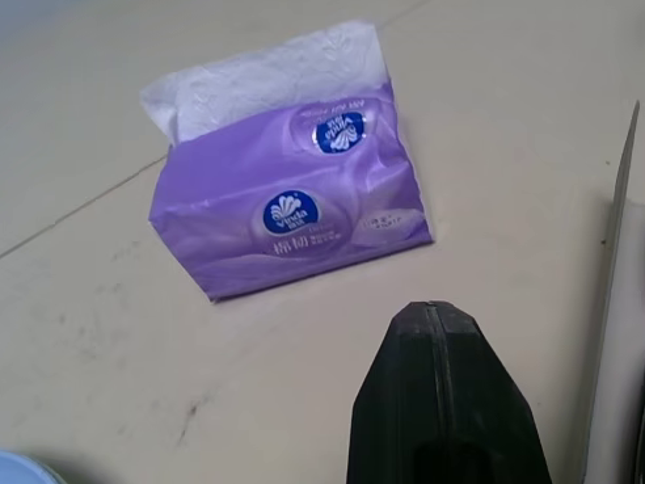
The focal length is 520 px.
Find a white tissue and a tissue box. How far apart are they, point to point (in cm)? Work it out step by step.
White tissue: at (333, 63), depth ≈ 23.0 cm
Tissue box: at (293, 192), depth ≈ 22.0 cm
Difference in the image plane ≈ 6.2 cm
Depth difference = 23.0 - 22.0 = 1.0 cm
Straight-line distance = √(difference in the image plane² + depth difference²) = √(6.2² + 1.0²) = 6.3 cm
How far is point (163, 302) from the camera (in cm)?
28.2
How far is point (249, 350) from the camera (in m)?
0.243
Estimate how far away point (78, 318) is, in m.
0.294
